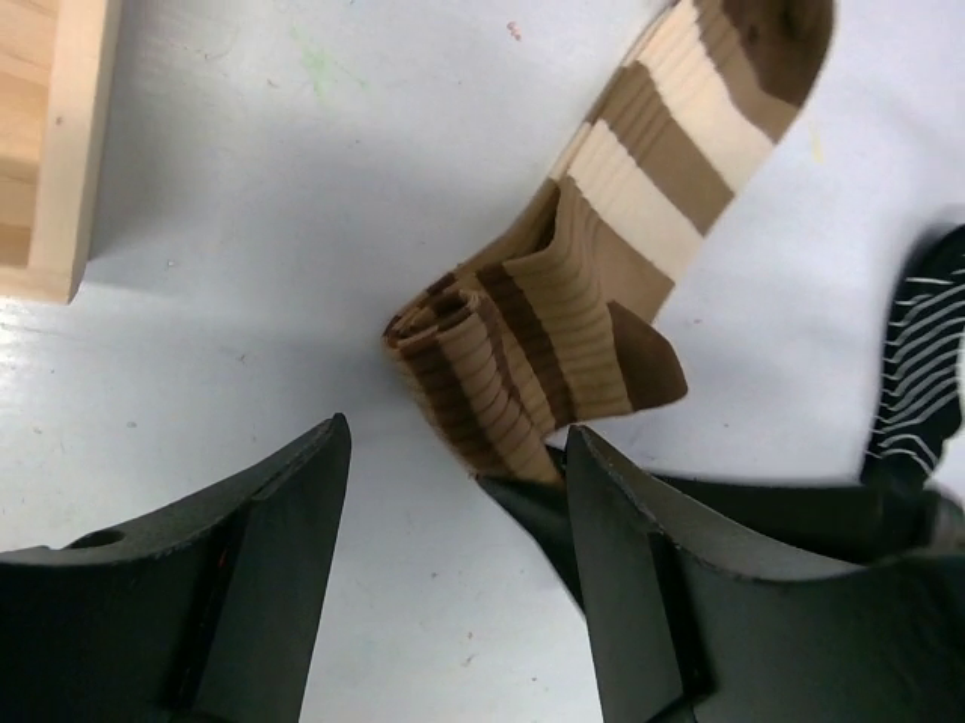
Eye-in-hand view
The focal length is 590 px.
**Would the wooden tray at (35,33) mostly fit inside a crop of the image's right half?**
no

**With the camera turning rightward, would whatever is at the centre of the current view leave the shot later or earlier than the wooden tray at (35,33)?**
later

